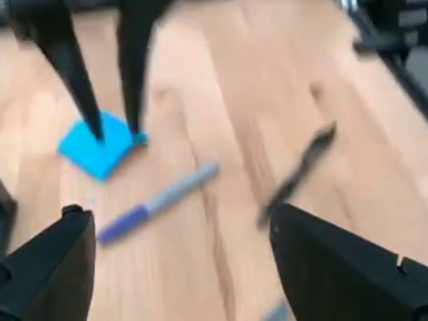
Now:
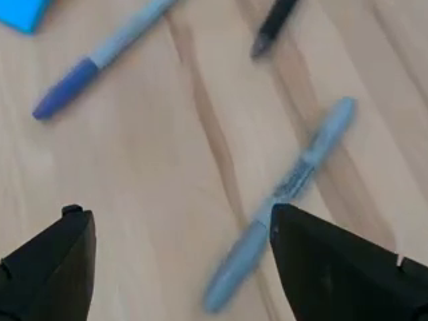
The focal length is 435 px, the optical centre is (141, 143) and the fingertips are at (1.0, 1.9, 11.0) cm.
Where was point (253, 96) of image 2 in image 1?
[255, 253]
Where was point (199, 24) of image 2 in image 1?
[223, 196]
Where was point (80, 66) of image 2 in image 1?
[136, 209]
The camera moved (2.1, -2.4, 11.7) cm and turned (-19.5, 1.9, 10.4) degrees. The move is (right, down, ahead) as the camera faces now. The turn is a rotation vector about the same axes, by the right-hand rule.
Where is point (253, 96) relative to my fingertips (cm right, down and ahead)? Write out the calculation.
Same point in image 1: (255, 253)
Lens distortion: small
With the camera's turn undone = (255, 253) rotated by (19.5, -1.9, -10.4) degrees = (242, 83)
Shift in y = 83 - 96 = -13 px
Pixels from centre = 83 - 143 = -60 px
Depth = (focal length * move down - pixels from centre * move ahead) / shift = (435 * (-2.4) - (-60) * 11.7) / (-13) = (-1044 - (-702)) / (-13) = -342 / (-13) = 26.3 cm
Right of the camera = (x - centre x) * depth / focal length = (253 - 141) * 26.3 / 435 = 6.8 cm
Down from the camera = (y - centre y) * depth / focal length = (96 - 143) * 26.3 / 435 = -2.8 cm
From the fingertips = (right, down, depth) - fingertips = (6.8, -2.8, 26.3) - (1.0, 1.9, 11.0) = (5.8, -4.7, 15.3) cm
Between the fingers? no
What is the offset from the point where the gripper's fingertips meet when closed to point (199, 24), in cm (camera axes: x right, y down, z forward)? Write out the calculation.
Same point in image 1: (223, 196)
Lens distortion: small
With the camera's turn undone = (223, 196) rotated by (19.5, -1.9, -10.4) degrees = (204, 32)
Shift in y = 32 - 24 = 8 px, too small to triangulate
Depth by eye: about 28.7 cm
Right of the camera = (x - centre x) * depth / focal length = (199 - 141) * 28.7 / 435 = 3.8 cm
Down from the camera = (y - centre y) * depth / focal length = (24 - 143) * 28.7 / 435 = -7.9 cm
From the fingertips = (right, down, depth) - fingertips = (3.8, -7.9, 28.7) - (1.0, 1.9, 11.0) = (2.8, -9.8, 17.7) cm
Between the fingers? no
